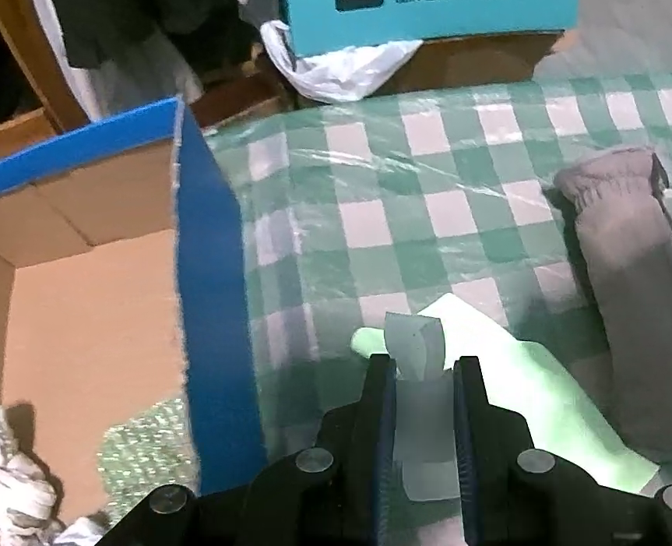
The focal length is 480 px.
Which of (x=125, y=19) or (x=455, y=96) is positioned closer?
(x=455, y=96)

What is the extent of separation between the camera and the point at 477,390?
0.10m

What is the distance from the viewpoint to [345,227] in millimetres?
315

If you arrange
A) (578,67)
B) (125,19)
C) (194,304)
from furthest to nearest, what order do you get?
1. (578,67)
2. (125,19)
3. (194,304)

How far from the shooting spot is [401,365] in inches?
5.18

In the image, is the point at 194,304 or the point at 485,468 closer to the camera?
the point at 485,468

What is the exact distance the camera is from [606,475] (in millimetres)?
220

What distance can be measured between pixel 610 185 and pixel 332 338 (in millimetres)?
202

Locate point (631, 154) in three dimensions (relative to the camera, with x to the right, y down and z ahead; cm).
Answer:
(19.3, -7.8, 26.3)

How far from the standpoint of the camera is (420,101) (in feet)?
1.15

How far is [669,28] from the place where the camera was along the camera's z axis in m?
0.95

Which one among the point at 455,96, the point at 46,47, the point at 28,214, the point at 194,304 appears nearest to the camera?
the point at 194,304

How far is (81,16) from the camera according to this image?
440mm

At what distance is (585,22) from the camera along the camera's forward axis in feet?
3.15

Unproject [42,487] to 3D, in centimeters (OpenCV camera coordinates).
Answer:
(-19.4, 13.6, 24.2)

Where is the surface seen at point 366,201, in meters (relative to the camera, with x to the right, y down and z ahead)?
(0.020, -0.049, 0.325)

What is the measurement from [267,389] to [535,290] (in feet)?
0.60

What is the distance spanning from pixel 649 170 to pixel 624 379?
0.463 feet

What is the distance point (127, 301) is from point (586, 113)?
38.9cm

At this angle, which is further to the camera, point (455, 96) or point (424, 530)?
point (455, 96)

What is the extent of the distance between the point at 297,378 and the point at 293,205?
0.381ft

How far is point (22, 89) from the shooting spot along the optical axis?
0.69 metres

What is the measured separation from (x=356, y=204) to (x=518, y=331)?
0.14 meters
